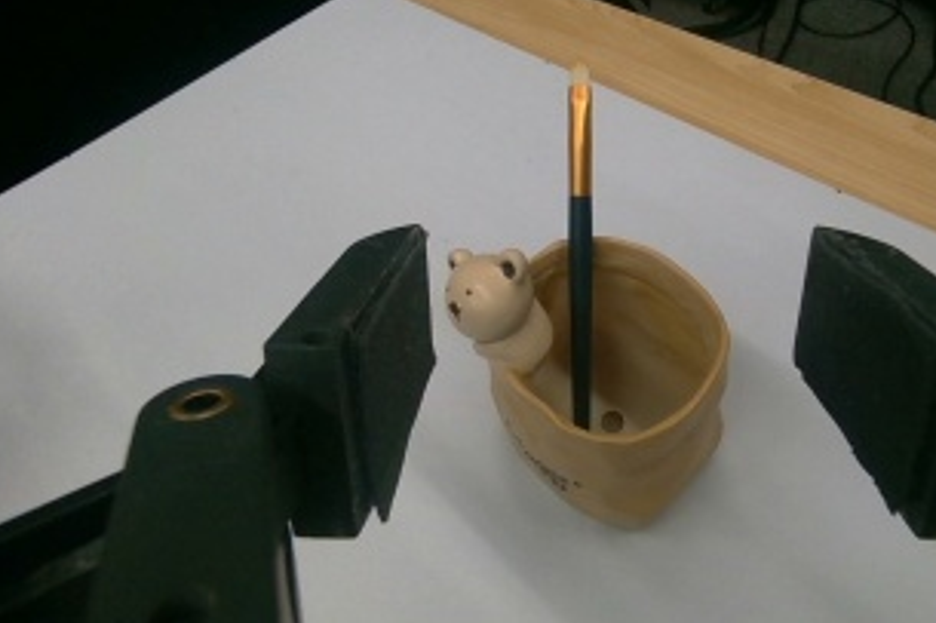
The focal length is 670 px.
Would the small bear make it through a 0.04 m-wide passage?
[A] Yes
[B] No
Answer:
[A]
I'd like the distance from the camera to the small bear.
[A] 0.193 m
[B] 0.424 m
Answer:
[A]
